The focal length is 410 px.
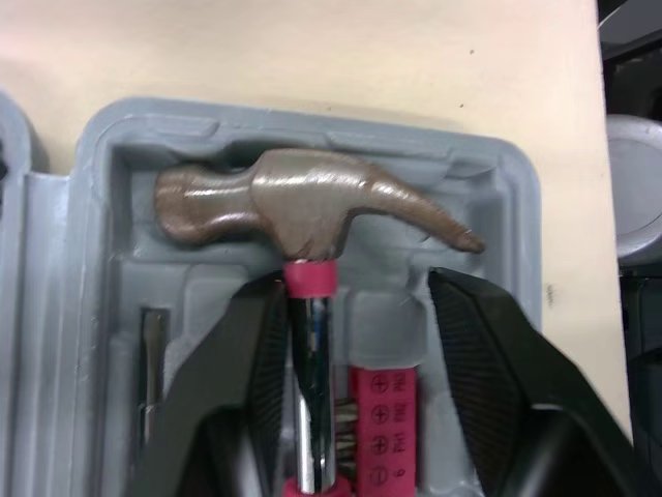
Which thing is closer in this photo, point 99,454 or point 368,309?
point 99,454

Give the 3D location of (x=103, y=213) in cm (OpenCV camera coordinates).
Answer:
(-5.0, -0.8, 9.1)

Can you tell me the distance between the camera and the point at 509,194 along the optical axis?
116 mm

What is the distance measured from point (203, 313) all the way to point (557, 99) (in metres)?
0.130

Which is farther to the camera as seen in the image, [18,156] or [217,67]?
[217,67]

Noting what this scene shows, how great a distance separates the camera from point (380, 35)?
12.9cm

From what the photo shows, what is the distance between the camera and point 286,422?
97mm

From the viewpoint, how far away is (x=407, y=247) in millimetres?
117

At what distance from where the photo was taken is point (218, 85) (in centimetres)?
11.8

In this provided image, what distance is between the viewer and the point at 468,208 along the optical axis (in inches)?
4.85

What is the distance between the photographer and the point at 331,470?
9.9 centimetres

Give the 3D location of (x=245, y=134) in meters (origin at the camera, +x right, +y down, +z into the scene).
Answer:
(-0.020, -0.027, 0.099)

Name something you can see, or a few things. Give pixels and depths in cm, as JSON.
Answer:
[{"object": "moulded grey plastic case", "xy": [486, 176], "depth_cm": 11.9}]

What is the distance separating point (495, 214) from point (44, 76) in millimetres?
131

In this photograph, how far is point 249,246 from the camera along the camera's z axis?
106mm

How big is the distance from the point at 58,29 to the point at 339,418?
130 mm

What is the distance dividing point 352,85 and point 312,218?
5.8 cm

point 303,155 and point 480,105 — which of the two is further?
point 480,105
